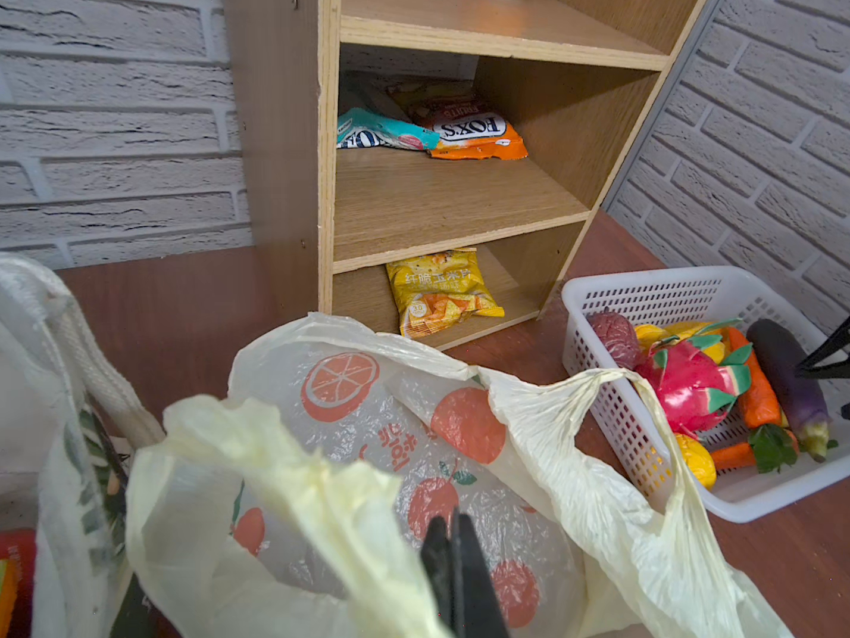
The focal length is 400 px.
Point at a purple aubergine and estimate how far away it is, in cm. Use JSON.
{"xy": [777, 347], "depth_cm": 50.5}
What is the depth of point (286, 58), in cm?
25.1
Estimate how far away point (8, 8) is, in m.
0.332
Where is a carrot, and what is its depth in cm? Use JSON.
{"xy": [757, 402], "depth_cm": 47.0}
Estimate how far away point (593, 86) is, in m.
0.422
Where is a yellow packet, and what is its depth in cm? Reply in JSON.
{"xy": [440, 291], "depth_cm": 50.9}
